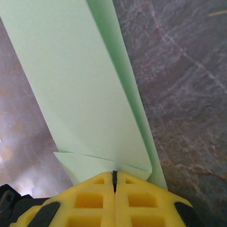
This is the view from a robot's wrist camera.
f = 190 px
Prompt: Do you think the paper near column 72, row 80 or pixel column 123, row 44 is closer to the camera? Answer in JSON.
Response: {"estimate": "pixel column 123, row 44"}

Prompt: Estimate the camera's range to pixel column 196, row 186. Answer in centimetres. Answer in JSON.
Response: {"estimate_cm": 6.4}

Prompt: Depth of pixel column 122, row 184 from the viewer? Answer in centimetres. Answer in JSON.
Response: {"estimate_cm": 7.6}

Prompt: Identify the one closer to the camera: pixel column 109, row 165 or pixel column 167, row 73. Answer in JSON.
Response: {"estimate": "pixel column 167, row 73"}

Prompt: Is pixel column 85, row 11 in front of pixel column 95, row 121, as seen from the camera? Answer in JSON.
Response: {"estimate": true}

